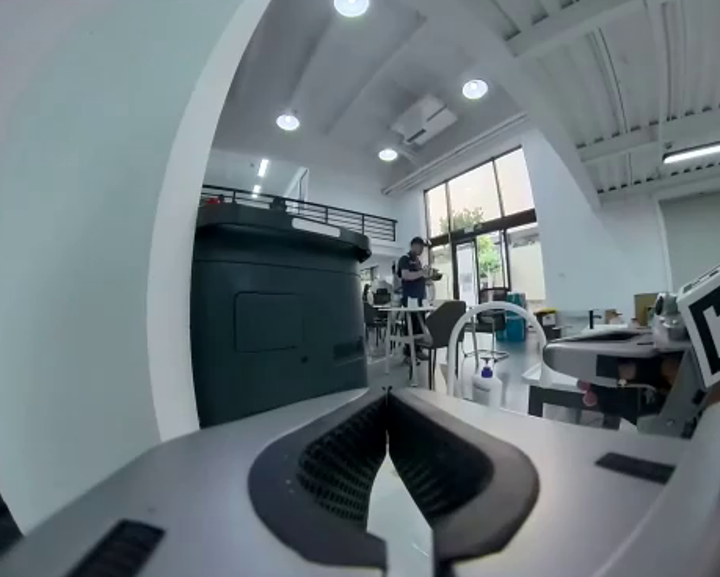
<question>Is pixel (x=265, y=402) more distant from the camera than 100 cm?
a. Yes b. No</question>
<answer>b. No</answer>
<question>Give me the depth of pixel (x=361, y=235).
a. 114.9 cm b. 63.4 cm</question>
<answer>b. 63.4 cm</answer>
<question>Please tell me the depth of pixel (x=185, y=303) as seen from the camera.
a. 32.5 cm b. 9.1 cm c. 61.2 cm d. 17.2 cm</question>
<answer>a. 32.5 cm</answer>
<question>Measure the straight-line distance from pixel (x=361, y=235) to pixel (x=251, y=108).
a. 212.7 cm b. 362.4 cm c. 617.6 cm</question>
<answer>c. 617.6 cm</answer>
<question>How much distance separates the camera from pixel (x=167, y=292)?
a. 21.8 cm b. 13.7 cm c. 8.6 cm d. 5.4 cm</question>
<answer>a. 21.8 cm</answer>
